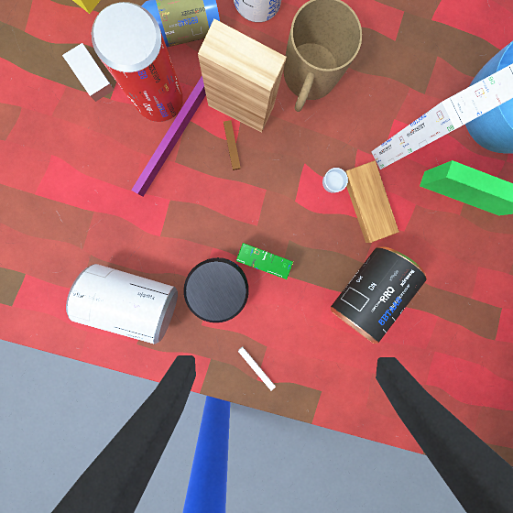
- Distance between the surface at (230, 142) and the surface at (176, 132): 2.8 inches
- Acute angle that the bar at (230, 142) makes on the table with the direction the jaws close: 79 degrees
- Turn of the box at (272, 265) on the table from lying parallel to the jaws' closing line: 21 degrees
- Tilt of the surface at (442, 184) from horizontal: 90 degrees
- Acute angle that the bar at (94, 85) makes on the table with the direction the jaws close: 56 degrees
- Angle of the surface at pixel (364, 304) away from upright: 57 degrees
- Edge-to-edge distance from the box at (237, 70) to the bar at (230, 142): 0.2 inches
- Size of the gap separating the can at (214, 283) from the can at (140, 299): 0.3 inches
